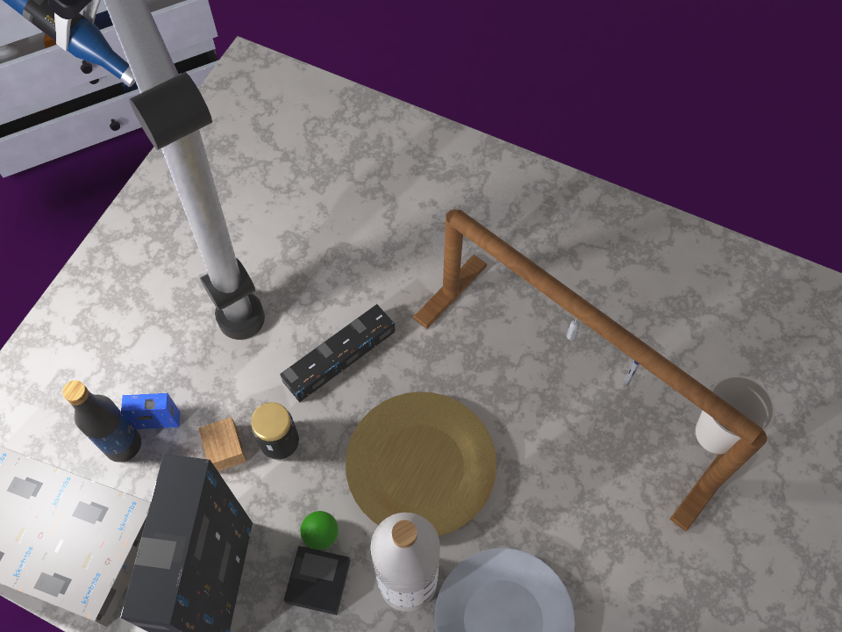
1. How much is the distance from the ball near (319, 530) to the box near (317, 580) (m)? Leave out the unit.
0.07
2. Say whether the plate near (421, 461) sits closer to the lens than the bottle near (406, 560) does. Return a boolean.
false
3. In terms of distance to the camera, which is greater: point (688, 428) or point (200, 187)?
point (688, 428)
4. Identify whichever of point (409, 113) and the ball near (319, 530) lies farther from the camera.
point (409, 113)
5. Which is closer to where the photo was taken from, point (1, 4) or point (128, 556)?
point (128, 556)
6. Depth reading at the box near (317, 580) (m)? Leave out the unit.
1.36
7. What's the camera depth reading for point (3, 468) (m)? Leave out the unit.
1.40
